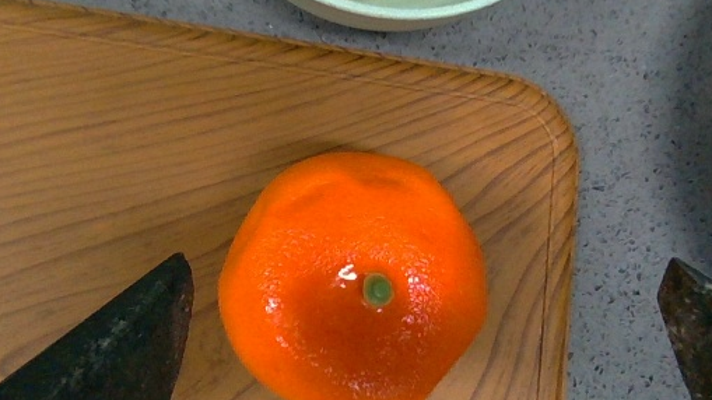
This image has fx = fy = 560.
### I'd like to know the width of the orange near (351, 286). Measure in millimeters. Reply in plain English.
The true width of the orange near (351, 286) is 67 millimeters.

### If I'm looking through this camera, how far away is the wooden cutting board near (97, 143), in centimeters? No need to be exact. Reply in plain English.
The distance between the lens and the wooden cutting board near (97, 143) is 19 centimeters.

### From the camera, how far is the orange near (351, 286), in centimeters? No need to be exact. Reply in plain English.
Measured from the camera, the orange near (351, 286) is 14 centimeters away.

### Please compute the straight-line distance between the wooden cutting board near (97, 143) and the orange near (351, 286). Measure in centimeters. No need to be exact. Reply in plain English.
The orange near (351, 286) lies at a distance from the wooden cutting board near (97, 143) of about 11 centimeters.

